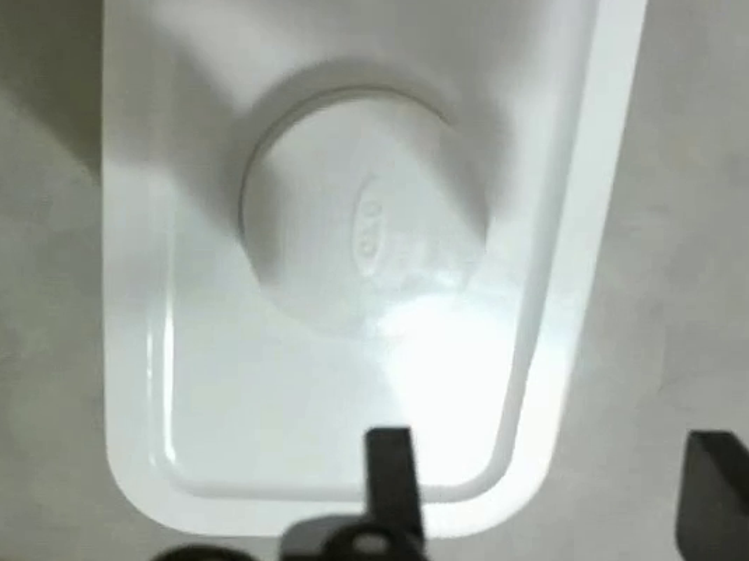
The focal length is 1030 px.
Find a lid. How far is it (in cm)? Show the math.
Location: (287, 421)
Opposite edges: (102, 203), (608, 203)
Apparent span = 608 - 102 = 506 px
True span ≈ 10.9 cm
Depth = focal length * true span / apparent span = 1030 * 10.9 / 506 = 22.2 cm
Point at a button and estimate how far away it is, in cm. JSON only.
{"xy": [364, 211], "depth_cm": 21.8}
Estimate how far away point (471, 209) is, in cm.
22.2
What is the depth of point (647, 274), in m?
0.412
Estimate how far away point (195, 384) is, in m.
0.231
